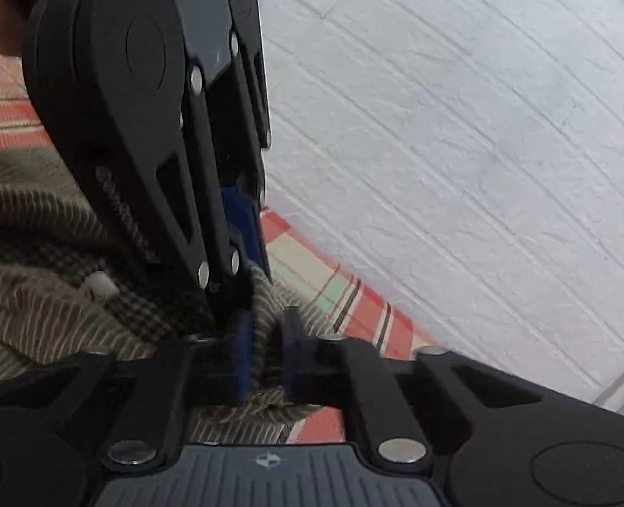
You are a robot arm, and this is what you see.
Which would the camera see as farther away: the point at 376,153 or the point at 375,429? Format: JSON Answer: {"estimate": "point at 376,153"}
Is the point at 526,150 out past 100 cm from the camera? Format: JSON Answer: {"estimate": false}
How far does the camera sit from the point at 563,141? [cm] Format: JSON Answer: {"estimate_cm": 54.4}
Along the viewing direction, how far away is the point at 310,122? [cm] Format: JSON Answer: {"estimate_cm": 61.3}
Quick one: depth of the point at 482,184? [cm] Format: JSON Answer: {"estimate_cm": 58.3}
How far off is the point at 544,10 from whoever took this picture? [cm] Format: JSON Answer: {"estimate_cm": 50.4}
